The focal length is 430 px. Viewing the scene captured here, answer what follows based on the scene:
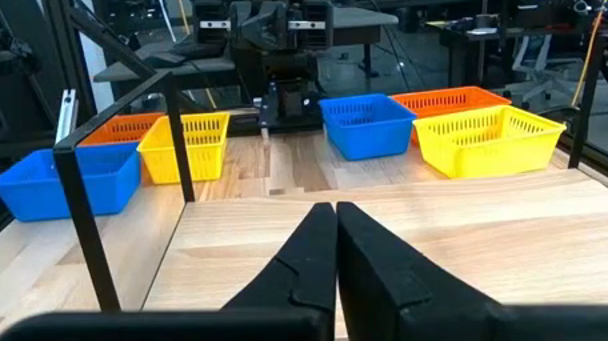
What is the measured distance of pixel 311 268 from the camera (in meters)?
0.071

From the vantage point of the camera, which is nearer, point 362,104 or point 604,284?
point 604,284

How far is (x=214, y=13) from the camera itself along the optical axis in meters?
0.573

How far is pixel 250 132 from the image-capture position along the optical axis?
0.762m

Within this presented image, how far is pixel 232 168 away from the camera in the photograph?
629 mm

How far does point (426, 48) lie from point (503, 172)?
3.210 m

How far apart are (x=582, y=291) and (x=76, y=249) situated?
453mm

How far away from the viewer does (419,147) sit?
25.78 inches

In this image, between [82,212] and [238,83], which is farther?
[238,83]

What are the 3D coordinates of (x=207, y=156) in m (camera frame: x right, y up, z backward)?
(-0.130, 0.019, -0.579)

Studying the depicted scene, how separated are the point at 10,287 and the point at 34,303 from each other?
0.044 m

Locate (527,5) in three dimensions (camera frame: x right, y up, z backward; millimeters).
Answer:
(1189, 878, -2271)

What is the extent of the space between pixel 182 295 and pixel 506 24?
98.45 inches

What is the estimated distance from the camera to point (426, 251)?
1.111 ft

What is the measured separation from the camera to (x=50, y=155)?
0.585 metres

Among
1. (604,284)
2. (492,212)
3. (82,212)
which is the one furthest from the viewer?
(492,212)

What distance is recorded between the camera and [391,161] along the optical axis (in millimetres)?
609

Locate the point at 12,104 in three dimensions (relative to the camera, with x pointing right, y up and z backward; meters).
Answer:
(-1.751, 0.396, -2.539)

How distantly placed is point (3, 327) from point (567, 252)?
0.448 meters

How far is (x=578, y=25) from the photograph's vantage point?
2.290 m

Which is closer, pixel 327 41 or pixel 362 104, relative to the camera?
pixel 327 41

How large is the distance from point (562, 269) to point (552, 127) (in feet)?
0.959

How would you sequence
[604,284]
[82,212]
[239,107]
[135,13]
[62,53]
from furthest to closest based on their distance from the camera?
1. [135,13]
2. [239,107]
3. [62,53]
4. [604,284]
5. [82,212]
